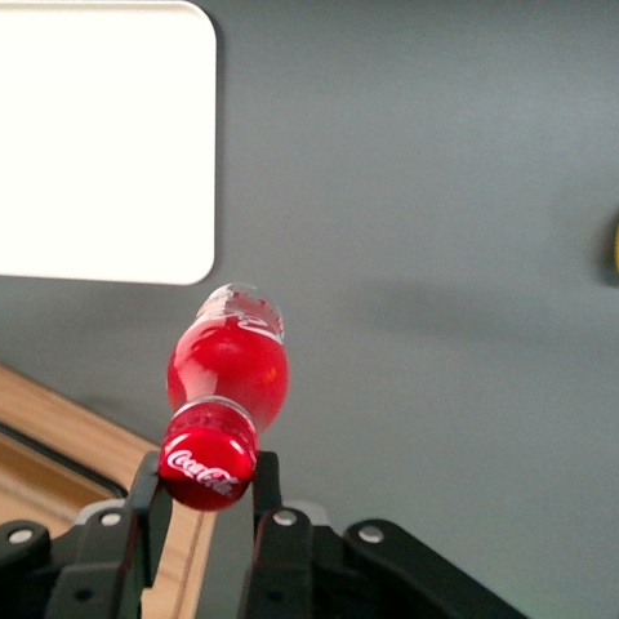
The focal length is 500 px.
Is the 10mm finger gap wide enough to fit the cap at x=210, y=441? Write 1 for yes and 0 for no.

0

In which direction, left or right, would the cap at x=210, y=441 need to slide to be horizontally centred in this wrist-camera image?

right

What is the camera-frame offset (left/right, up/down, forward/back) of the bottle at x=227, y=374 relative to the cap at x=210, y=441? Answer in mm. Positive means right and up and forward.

[+4, +13, +49]

